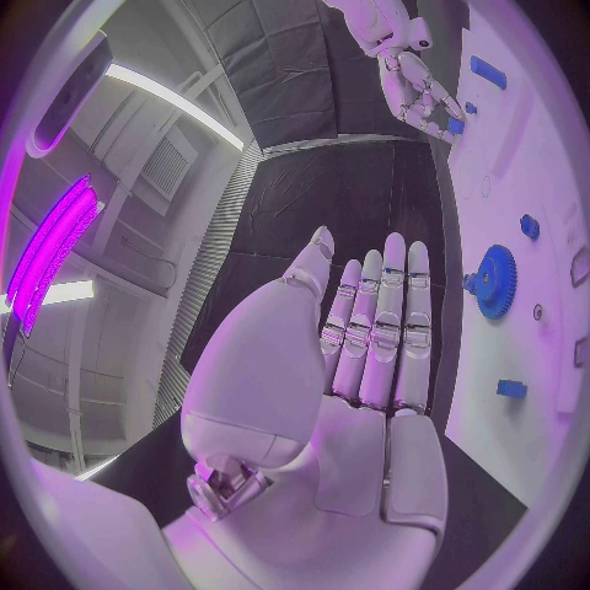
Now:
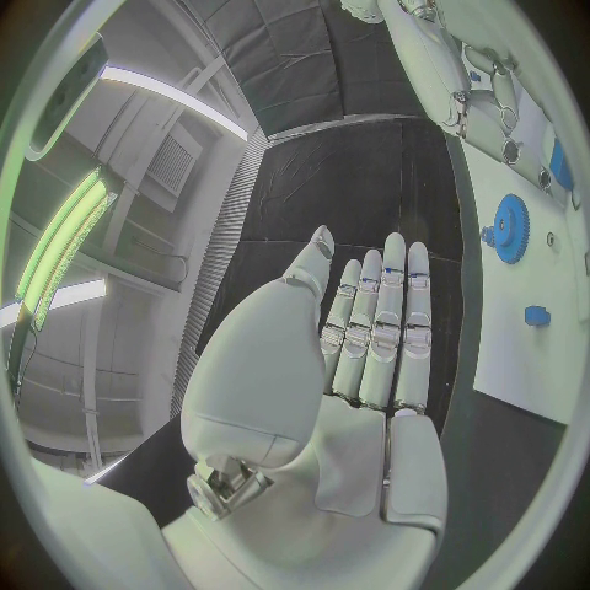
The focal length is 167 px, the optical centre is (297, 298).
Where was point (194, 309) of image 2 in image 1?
[181, 317]
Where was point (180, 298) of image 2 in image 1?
[167, 304]
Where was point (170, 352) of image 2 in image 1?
[155, 358]
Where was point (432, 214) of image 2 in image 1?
[420, 238]
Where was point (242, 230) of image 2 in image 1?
[232, 241]
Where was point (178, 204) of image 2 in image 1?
[170, 209]
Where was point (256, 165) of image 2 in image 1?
[249, 176]
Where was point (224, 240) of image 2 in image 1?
[213, 249]
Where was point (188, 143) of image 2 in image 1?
[184, 147]
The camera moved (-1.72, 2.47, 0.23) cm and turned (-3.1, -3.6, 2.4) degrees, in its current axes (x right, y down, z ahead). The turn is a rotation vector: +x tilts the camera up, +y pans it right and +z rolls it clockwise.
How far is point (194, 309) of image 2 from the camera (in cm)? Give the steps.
Match in image 1: (181, 317)
Lens distortion: too large to triangulate
Depth by eye ~ 125.6 cm
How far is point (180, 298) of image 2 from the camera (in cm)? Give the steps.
Match in image 1: (167, 304)
Lens distortion: too large to triangulate
Depth by eye ~ 138.7 cm
